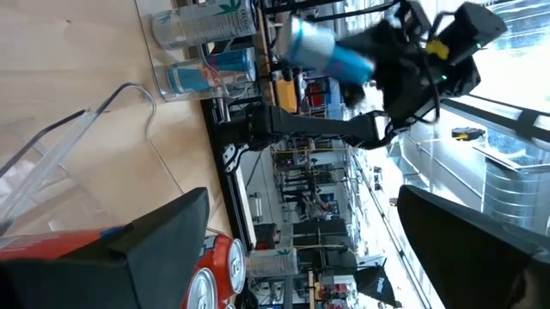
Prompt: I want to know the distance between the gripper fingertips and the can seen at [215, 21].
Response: 32.3 cm.

